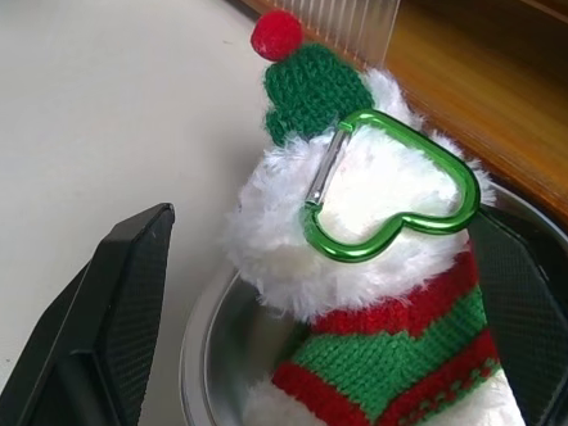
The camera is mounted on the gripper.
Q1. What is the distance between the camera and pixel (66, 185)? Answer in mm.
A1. Roughly 229 millimeters

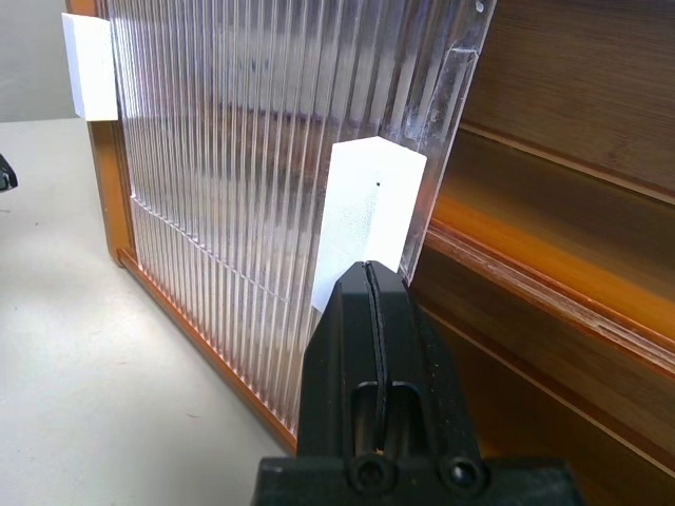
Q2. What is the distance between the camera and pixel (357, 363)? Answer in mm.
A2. Roughly 73 millimeters

